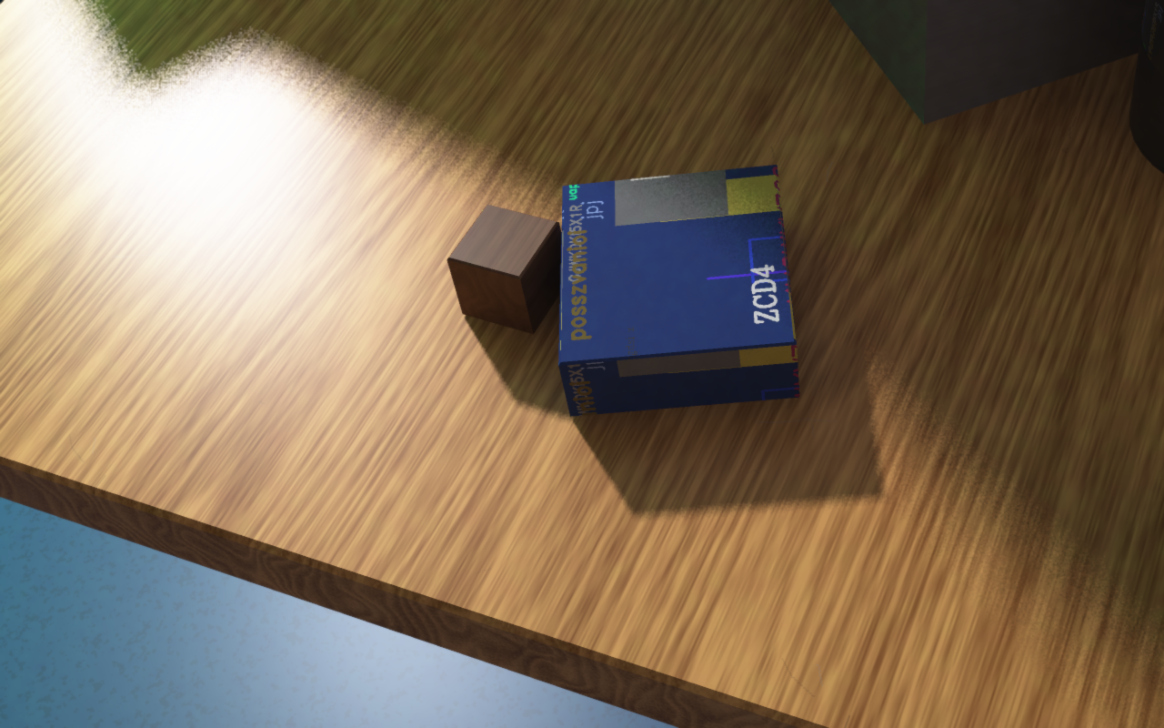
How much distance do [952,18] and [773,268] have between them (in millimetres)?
126

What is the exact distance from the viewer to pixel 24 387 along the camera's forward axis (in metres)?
0.591

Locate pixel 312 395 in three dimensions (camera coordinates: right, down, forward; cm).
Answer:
(-9.6, 1.1, 56.8)

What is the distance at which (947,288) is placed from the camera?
559 millimetres

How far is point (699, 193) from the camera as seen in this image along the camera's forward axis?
56.7 cm

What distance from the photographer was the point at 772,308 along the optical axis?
0.526 m

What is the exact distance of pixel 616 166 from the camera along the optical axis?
2.049ft

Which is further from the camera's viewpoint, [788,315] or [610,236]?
[610,236]

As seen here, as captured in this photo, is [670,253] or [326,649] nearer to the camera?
[670,253]

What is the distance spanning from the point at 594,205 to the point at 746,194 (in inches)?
2.13

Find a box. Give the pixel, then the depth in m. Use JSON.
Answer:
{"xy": [676, 293], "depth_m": 0.537}

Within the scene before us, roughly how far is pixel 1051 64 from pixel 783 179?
11.4cm

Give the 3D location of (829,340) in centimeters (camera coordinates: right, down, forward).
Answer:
(8.5, -0.8, 55.1)

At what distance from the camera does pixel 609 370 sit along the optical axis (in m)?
0.525

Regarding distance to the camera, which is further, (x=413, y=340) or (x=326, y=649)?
(x=326, y=649)

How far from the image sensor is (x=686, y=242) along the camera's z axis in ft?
1.810

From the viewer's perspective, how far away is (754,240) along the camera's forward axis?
0.548 m

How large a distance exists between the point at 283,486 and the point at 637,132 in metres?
0.205
